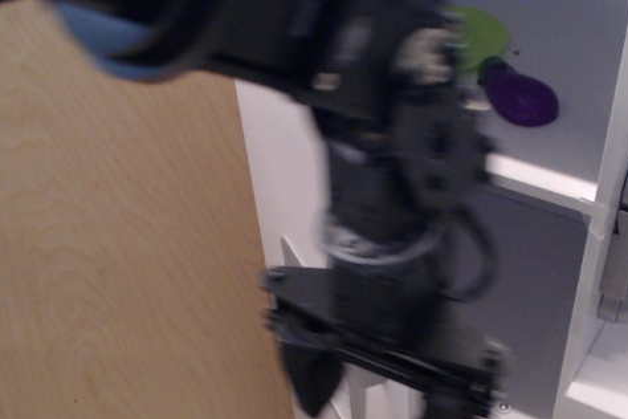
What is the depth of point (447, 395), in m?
0.29
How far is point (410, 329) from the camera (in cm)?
29.2
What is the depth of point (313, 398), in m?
0.34
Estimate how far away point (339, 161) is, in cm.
24.6
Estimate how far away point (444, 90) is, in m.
0.22
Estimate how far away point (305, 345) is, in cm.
31.4
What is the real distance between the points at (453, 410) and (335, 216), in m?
0.08
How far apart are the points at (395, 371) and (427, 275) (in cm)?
4.5
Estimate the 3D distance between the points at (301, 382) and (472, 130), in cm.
13.8
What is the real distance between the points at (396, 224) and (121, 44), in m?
0.12
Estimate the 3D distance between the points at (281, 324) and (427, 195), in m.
0.10
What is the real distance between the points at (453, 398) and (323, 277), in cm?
7.0
